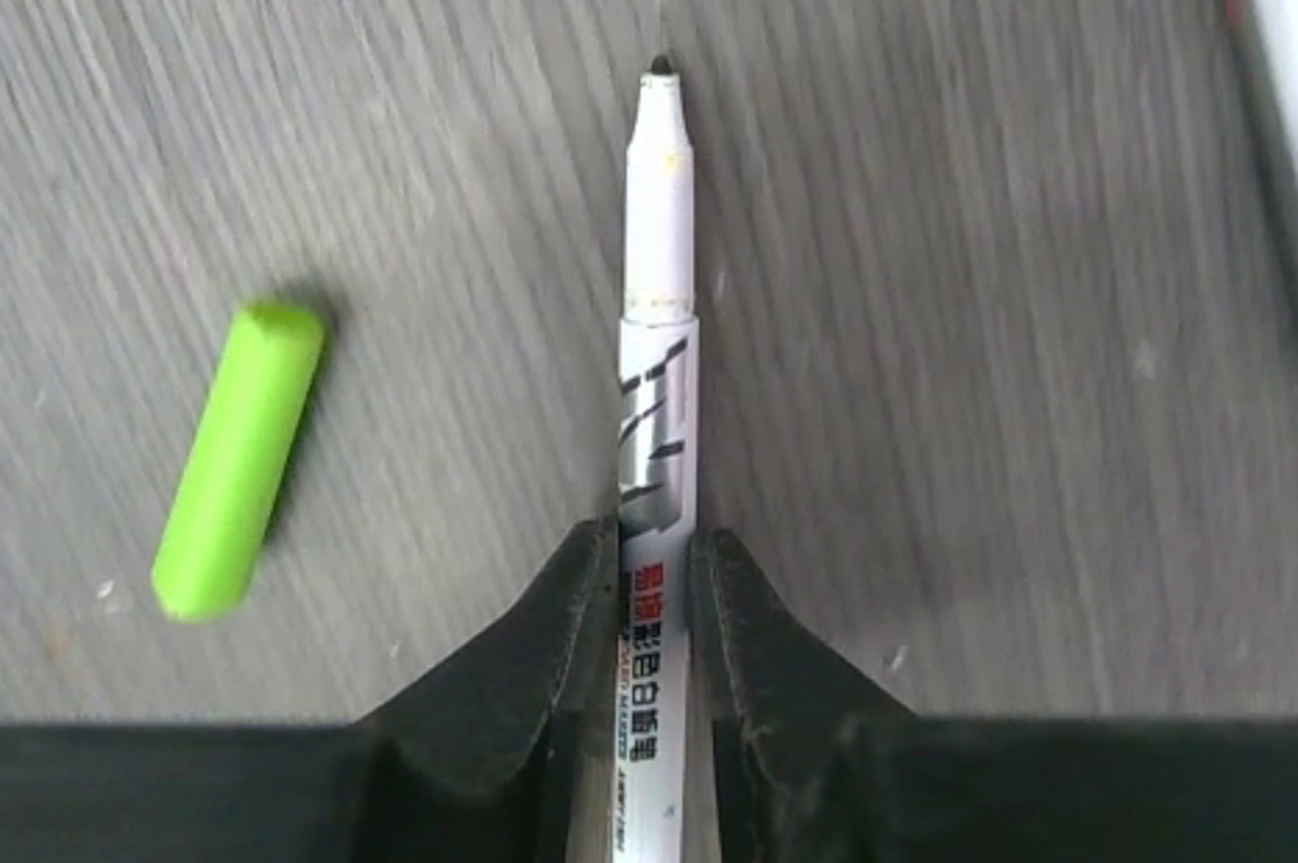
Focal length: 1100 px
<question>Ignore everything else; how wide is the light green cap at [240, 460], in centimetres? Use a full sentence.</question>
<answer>The light green cap at [240, 460] is approximately 1.2 cm in width.</answer>
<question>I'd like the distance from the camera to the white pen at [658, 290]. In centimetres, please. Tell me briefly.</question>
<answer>The depth of the white pen at [658, 290] is 13.5 cm.</answer>
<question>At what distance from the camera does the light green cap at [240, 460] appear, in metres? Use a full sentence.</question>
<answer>The camera sees the light green cap at [240, 460] at a depth of 0.137 m.</answer>
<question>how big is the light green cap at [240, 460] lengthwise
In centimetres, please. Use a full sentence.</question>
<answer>At its longest, the light green cap at [240, 460] measures roughly 4.5 cm.</answer>
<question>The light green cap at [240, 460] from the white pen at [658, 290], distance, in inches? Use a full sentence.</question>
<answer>The Euclidean distance from the light green cap at [240, 460] to the white pen at [658, 290] measures 2.2 in.</answer>
